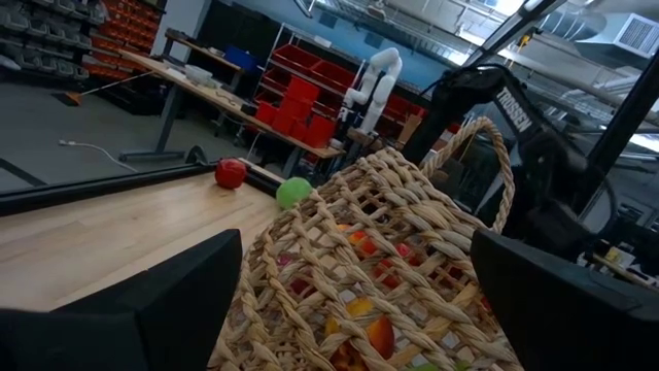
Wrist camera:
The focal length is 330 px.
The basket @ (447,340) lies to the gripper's right.
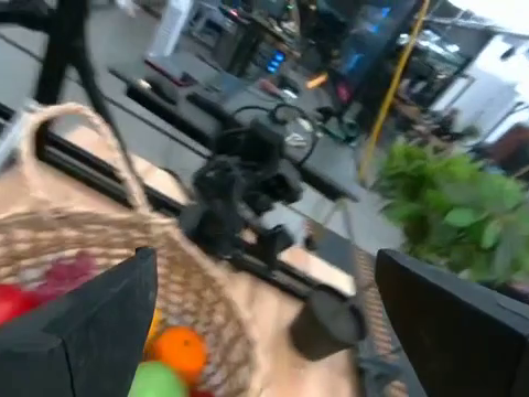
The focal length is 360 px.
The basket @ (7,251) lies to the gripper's left.
